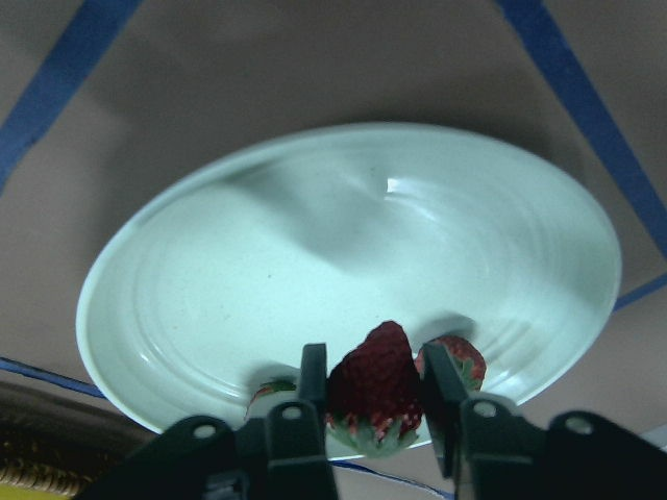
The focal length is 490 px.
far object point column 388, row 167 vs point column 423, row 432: point column 423, row 432
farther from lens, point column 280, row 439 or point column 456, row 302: point column 456, row 302
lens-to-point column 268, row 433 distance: 101 millimeters
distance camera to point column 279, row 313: 195 millimeters
